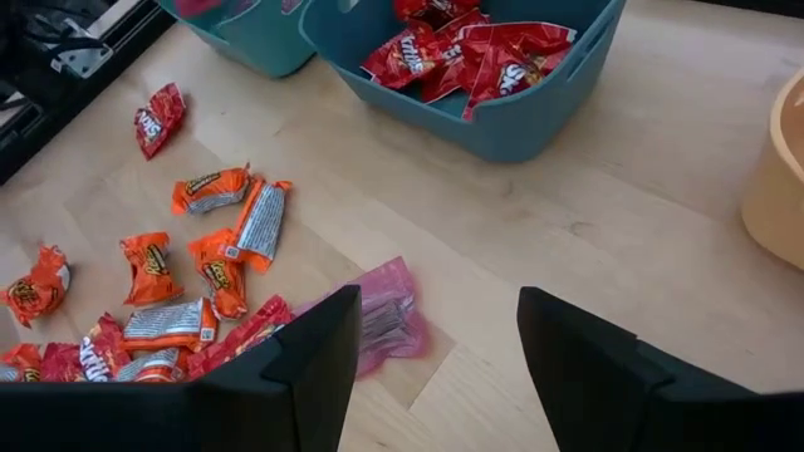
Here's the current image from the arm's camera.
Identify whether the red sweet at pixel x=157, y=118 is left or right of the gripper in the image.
left

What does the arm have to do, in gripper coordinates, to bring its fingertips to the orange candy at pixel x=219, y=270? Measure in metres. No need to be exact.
left 0.15 m, then down 0.08 m, then forward 0.17 m

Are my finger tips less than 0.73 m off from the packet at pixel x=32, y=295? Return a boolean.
true

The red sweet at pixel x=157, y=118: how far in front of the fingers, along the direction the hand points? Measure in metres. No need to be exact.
0.34 m

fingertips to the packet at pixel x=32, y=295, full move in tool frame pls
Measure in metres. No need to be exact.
left 0.34 m, then down 0.12 m, then forward 0.21 m

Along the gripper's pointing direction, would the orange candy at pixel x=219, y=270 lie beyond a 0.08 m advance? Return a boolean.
true

